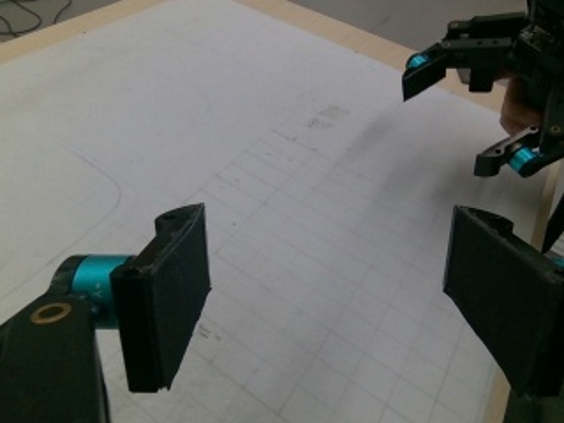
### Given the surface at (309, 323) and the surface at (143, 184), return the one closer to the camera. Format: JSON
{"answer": "surface at (309, 323)"}

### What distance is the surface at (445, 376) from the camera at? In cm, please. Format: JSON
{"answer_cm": 23.0}

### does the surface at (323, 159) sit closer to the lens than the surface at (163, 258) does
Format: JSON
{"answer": false}

